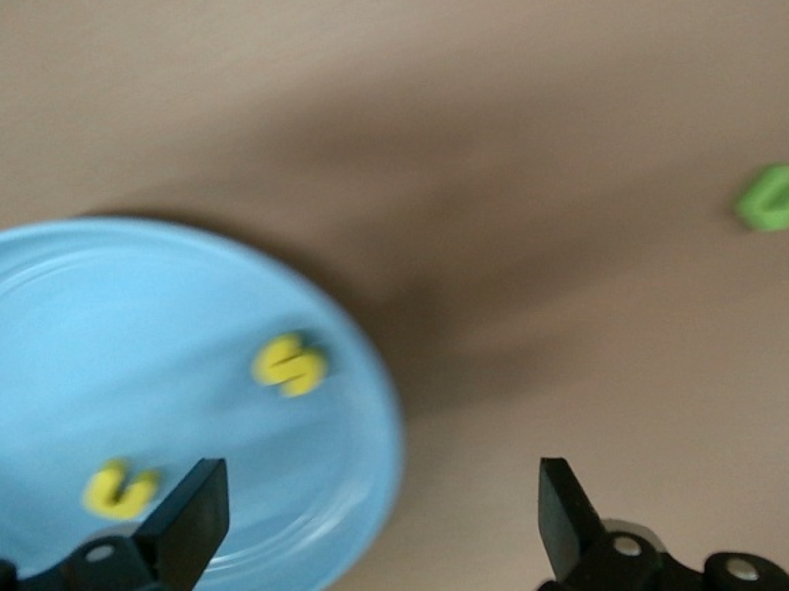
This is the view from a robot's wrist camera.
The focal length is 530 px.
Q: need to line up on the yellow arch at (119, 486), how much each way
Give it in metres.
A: The gripper is lined up with the yellow arch at (119, 486) once it moves 0.117 m to the left and 0.035 m down.
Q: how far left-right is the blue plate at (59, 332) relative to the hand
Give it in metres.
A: Measured sideways from the fingers, the position of the blue plate at (59, 332) is 0.126 m to the left.
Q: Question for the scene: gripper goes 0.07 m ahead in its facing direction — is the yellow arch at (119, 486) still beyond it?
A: No.
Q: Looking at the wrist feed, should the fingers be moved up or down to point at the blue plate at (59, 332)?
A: The gripper, to aim squarely at the blue plate at (59, 332), must move in the image up.
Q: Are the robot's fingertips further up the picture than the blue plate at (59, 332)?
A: No.
